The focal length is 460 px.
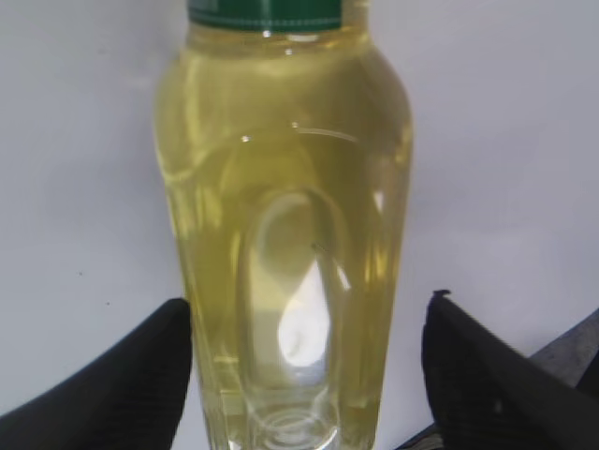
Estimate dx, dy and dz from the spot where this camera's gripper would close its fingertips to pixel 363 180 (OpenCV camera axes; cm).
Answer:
(2.0, -4.2, 4.1)

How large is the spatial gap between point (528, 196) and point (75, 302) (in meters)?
0.183

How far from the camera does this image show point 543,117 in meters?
0.159

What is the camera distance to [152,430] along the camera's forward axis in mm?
92

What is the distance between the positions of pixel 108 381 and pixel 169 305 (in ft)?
0.111

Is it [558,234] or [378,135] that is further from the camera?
[558,234]

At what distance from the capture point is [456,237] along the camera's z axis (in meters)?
0.184

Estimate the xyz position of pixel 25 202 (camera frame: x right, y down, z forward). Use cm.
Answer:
(-9.6, -0.2, 16.3)

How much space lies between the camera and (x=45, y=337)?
0.196 m

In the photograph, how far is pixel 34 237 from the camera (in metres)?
0.170

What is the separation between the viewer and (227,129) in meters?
0.149

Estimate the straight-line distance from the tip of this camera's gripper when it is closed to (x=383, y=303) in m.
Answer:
0.081

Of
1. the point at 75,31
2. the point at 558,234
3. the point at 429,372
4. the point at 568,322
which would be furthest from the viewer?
the point at 568,322

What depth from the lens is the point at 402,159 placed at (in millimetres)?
162

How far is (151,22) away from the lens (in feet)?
0.444

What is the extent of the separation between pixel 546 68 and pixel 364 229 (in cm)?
7.9

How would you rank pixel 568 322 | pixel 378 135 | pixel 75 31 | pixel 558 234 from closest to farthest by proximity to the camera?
pixel 75 31 → pixel 378 135 → pixel 558 234 → pixel 568 322

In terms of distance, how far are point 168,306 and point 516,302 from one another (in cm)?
15.8

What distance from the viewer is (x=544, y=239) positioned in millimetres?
187

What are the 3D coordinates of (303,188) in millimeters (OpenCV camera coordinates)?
(1, -7, 157)

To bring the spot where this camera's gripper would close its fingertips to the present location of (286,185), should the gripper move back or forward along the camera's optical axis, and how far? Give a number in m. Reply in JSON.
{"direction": "forward", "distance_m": 0.035}

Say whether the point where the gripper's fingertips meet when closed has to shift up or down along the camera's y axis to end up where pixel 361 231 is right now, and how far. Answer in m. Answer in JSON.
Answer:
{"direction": "up", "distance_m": 0.024}

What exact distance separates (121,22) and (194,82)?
0.084 ft

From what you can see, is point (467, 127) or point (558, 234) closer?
point (467, 127)

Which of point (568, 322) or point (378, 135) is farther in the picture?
point (568, 322)

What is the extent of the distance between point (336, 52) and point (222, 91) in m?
0.037

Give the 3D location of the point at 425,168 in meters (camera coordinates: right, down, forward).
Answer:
(0.045, -0.015, 0.166)
